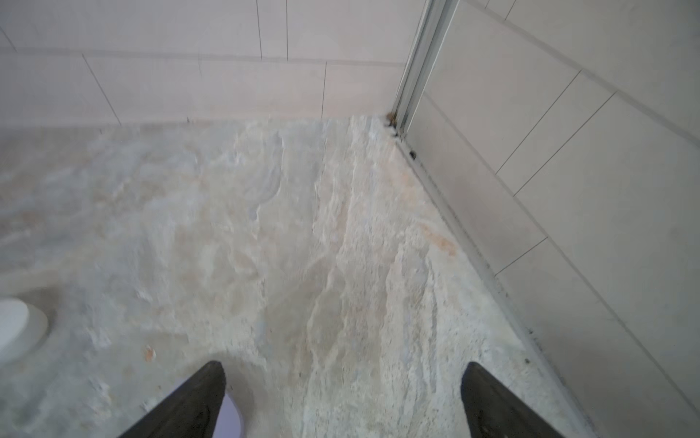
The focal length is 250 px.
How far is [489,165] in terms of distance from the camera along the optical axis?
0.338 m

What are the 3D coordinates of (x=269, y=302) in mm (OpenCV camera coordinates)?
(-66, 60, 240)

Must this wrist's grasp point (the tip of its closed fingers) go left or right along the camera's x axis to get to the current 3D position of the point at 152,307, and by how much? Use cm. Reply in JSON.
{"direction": "left", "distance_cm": 16.6}

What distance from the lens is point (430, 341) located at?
24.2cm

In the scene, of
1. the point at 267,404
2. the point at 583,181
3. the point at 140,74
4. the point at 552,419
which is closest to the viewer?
the point at 267,404

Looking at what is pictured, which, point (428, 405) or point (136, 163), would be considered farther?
point (136, 163)

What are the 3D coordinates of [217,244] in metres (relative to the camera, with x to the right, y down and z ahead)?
(-0.130, 0.008, 0.266)

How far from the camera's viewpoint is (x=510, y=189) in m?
0.314

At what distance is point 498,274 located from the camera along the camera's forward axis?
349 mm

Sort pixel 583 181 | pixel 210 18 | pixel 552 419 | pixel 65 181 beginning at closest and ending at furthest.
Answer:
pixel 552 419
pixel 583 181
pixel 65 181
pixel 210 18

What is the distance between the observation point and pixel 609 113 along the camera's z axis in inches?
8.61

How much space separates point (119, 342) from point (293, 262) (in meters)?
0.158

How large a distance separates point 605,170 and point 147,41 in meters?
0.522

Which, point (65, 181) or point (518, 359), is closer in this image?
point (518, 359)

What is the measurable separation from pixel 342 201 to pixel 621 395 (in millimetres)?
342

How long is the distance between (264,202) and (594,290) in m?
0.369

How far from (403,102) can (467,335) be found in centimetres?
38.4

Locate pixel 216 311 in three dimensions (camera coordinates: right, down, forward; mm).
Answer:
(-112, 65, 229)

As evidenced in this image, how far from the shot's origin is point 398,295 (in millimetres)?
264

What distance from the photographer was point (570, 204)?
25.6cm

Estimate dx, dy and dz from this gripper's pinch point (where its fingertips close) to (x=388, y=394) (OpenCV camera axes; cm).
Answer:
(4.5, 7.7, 11.8)

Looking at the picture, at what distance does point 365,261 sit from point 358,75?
311 mm

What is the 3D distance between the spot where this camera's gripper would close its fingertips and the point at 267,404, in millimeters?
137

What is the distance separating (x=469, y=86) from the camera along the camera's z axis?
34.5cm

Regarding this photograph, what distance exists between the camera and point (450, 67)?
1.217ft

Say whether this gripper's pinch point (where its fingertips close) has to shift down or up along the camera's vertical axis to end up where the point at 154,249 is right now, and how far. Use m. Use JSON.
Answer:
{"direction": "up", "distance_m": 0.039}
